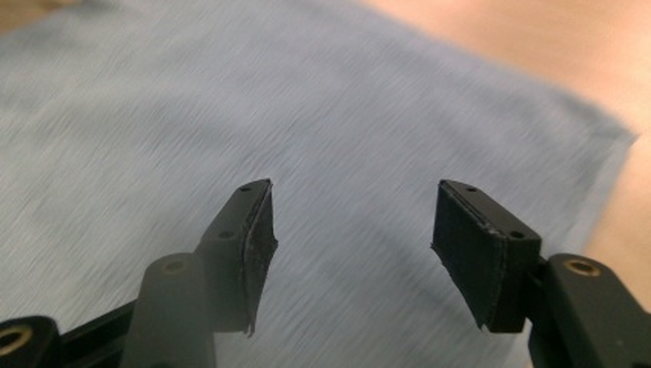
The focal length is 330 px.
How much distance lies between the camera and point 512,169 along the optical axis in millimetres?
158

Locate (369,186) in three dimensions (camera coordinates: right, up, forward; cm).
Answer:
(2.1, -0.1, 15.9)

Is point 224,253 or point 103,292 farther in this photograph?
point 103,292

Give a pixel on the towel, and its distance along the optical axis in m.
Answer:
(231, 115), 0.184 m

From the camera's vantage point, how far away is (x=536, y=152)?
162 millimetres

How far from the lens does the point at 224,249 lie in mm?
69

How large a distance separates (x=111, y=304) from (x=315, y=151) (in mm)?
111

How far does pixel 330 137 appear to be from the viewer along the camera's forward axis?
0.175 m

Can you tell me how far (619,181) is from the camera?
151mm

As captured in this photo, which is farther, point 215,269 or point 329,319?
point 329,319

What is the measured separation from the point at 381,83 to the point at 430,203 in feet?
0.260

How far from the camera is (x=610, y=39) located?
0.199 metres

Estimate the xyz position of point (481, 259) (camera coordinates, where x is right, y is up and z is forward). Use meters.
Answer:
(0.036, -0.018, 0.077)

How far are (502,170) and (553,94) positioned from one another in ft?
0.206

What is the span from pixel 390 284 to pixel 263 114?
111 millimetres

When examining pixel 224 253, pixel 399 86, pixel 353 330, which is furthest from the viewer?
pixel 399 86

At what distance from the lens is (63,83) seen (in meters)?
0.206

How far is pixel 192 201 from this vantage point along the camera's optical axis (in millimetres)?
159
